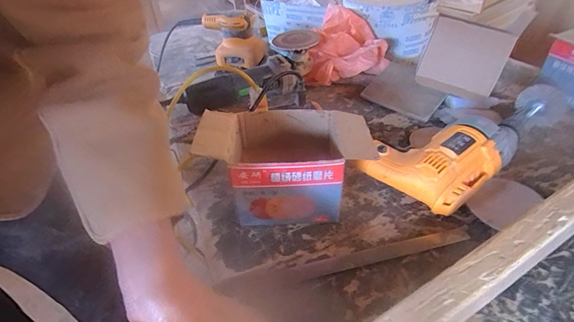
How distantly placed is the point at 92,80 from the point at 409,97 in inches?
20.47

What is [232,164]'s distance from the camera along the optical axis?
1.154 feet

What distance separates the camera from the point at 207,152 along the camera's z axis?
35.4 cm

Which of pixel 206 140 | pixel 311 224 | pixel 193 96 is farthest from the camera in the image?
pixel 193 96

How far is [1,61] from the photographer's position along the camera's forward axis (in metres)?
0.344

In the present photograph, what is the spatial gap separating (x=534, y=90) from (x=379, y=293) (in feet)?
1.358

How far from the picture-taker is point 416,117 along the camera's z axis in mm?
574

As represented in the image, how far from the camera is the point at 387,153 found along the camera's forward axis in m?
0.431

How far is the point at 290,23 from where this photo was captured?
2.656 feet

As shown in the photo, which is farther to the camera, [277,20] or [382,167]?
[277,20]

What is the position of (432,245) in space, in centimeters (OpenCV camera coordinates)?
(17.1, 10.0, 38.0)

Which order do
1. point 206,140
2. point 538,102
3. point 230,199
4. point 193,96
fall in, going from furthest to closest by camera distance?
point 193,96 → point 538,102 → point 230,199 → point 206,140

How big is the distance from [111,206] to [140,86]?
107 mm

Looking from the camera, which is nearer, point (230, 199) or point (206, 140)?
point (206, 140)

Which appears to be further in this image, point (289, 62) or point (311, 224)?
point (289, 62)

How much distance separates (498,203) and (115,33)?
1.531ft

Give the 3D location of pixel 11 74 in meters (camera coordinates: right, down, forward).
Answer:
(-0.300, -0.094, 0.352)

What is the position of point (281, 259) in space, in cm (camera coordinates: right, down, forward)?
(-0.6, 11.3, 37.1)

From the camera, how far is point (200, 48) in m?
0.897

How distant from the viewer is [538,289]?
1.082 ft

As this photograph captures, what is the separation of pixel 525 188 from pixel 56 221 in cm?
63.9

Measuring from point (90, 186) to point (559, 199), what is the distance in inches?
17.10

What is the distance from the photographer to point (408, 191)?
16.20 inches
